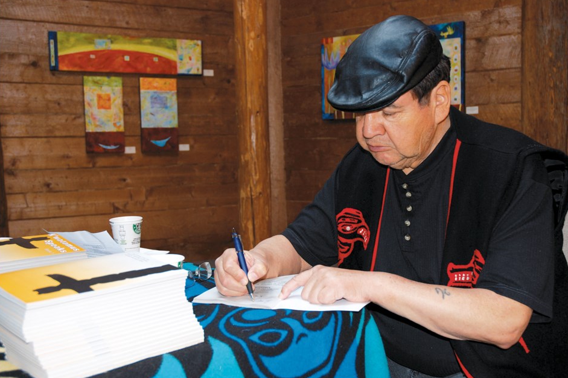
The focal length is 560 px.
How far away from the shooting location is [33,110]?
473 cm

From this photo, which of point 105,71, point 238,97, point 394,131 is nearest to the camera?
point 394,131

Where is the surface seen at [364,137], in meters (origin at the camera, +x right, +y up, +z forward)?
(0.20, 0.13, 1.35)

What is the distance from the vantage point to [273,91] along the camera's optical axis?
5.69 meters

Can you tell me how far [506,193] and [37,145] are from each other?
439 centimetres

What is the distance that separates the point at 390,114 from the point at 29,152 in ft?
13.8

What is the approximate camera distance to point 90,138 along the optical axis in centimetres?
489

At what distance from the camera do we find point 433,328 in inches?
44.8

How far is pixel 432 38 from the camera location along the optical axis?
50.8 inches

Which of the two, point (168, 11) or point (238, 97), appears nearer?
point (238, 97)

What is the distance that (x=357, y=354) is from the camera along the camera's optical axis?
3.57ft

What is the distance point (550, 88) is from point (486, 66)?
0.57m

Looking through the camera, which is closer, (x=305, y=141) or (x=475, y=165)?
(x=475, y=165)

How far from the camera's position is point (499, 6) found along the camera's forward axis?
439cm

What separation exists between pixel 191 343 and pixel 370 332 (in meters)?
0.39

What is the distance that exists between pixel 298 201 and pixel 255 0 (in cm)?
238

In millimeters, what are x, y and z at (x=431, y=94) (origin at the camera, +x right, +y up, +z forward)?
(351, 225, 1324)

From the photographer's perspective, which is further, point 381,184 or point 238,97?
point 238,97

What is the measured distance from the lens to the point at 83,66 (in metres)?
4.80

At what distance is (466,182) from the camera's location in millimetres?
1322

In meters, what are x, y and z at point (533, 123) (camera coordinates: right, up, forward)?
(1.87, 0.49, 4.18)

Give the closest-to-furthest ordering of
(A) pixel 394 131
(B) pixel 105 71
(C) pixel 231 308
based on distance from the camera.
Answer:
(C) pixel 231 308, (A) pixel 394 131, (B) pixel 105 71

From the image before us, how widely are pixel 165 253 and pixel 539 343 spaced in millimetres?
917
